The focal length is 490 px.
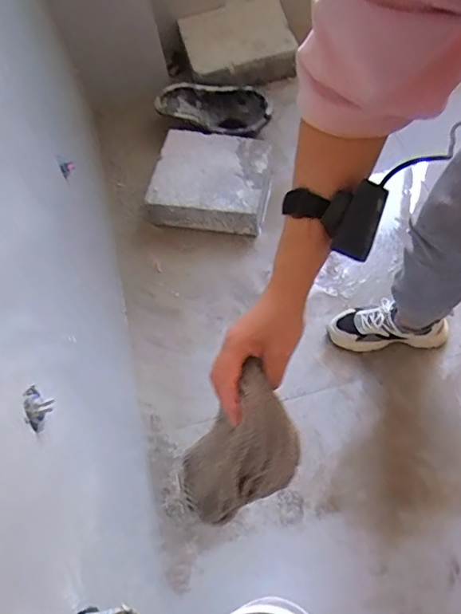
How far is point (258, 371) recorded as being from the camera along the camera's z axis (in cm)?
47.8

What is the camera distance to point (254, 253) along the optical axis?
4.194 ft

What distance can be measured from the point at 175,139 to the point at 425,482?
3.493 ft

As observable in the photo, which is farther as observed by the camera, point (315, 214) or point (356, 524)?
point (356, 524)

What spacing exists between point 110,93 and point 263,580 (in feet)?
4.30

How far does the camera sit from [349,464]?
1003 millimetres

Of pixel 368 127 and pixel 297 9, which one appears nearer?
pixel 368 127

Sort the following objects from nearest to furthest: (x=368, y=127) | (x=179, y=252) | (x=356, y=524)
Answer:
(x=368, y=127) < (x=356, y=524) < (x=179, y=252)

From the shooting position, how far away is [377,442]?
103.2cm

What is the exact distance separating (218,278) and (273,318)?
0.79m

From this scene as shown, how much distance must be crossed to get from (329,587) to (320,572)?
0.03 metres

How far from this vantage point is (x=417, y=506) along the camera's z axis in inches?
38.16

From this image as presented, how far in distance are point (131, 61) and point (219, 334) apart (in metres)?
0.88

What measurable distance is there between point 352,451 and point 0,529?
2.494ft

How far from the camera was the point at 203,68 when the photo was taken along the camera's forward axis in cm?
145.7

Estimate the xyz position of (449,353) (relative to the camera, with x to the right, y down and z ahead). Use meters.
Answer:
(0.496, 0.106, 1.100)

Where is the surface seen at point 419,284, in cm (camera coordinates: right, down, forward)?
(34.6, -4.2, 89.1)

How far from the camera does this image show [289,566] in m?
0.93

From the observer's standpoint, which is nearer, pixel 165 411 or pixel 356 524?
pixel 356 524

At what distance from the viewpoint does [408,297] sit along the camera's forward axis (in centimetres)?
90.7

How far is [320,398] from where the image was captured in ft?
3.54

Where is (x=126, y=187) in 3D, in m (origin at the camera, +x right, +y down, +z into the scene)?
(-0.324, -0.371, 1.510)

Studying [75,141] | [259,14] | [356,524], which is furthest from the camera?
[259,14]
